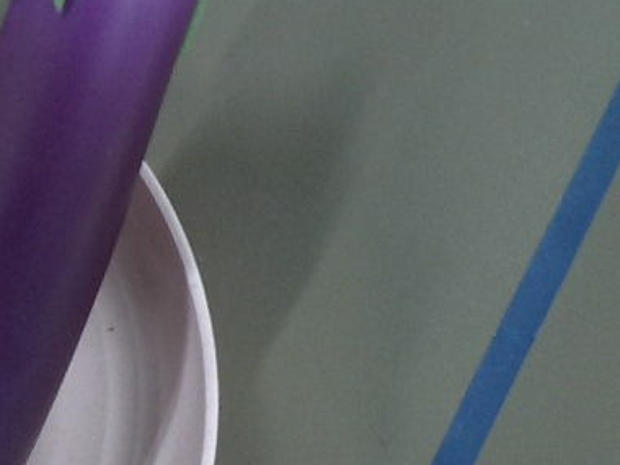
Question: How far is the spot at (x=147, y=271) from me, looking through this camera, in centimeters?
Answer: About 18 cm.

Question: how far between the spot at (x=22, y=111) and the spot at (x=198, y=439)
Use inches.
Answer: About 3 in.

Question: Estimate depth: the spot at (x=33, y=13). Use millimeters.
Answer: About 142 mm.

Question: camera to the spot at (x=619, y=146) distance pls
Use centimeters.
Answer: About 23 cm.

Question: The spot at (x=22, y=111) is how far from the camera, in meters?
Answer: About 0.14 m.

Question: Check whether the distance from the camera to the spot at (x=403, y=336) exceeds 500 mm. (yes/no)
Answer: No.

